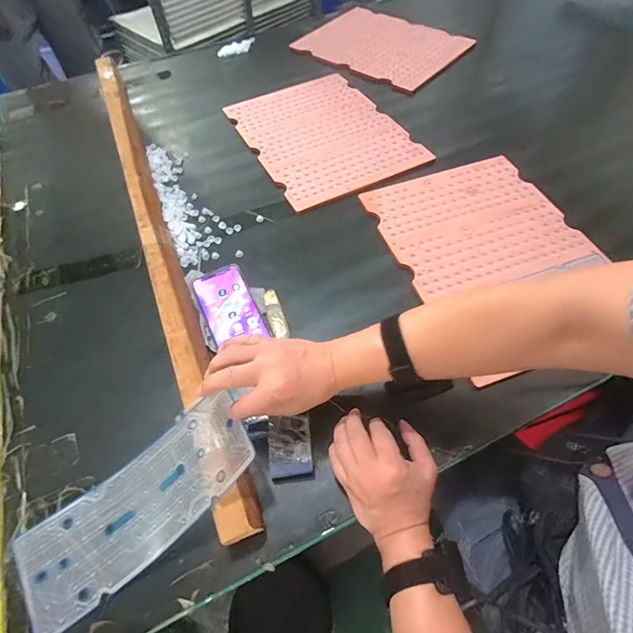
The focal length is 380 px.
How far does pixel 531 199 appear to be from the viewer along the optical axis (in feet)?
2.076

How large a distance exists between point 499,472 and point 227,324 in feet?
1.337

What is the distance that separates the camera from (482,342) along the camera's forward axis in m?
0.329

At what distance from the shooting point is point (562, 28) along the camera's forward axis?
0.939 metres

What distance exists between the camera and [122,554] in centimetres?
38.7

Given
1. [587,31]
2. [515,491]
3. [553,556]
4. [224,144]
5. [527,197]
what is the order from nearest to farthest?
1. [553,556]
2. [515,491]
3. [527,197]
4. [224,144]
5. [587,31]

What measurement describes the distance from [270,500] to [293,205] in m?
0.464

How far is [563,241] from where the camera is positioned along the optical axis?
58.3cm

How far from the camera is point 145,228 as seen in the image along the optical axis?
0.602m

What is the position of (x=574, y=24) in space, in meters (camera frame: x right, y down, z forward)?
(0.637, -0.721, 0.931)

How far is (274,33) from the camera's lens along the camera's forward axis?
3.169 feet

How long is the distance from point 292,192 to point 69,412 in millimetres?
479

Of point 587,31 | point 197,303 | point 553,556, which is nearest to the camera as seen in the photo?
point 553,556

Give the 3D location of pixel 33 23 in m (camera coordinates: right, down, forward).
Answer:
(-0.902, -0.933, 1.201)

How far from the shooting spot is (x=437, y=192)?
0.658 metres

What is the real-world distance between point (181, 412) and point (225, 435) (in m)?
0.072

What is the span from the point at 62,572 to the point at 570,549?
0.501m

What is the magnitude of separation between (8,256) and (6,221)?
0.094 meters

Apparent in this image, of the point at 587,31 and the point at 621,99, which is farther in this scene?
the point at 587,31

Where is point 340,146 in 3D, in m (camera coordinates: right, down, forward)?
(0.047, -0.331, 0.733)

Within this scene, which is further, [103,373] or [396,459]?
[103,373]

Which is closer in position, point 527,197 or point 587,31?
point 527,197

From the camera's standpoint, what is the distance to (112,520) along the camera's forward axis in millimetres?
408
